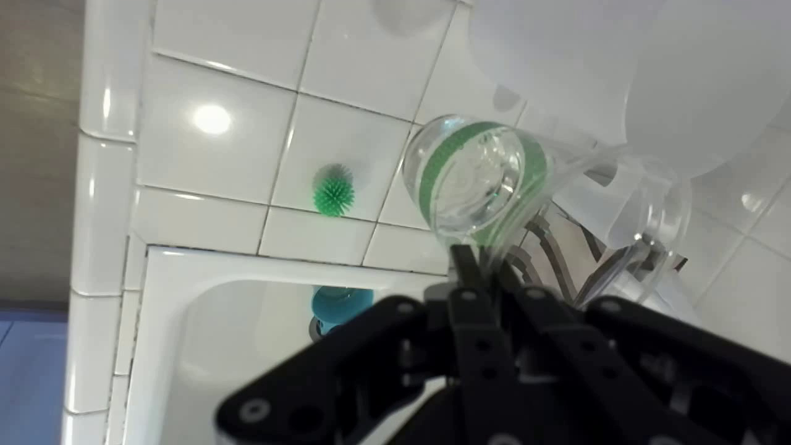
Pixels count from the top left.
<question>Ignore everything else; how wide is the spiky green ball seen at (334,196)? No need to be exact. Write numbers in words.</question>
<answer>Four centimetres</answer>
